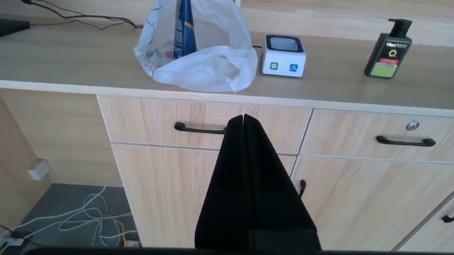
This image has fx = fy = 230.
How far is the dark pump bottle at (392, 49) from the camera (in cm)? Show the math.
True size ≈ 7.3 cm
Edges: (376, 42), (404, 55)
Size in the image = √((404 - 376)² + (55 - 42)²) = 31 px
Depth = focal length · true size / size in the image = 230 · 7.3 / 31 = 54.2 cm
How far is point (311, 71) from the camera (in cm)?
58.9
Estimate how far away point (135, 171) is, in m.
0.631
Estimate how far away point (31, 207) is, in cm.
132.2
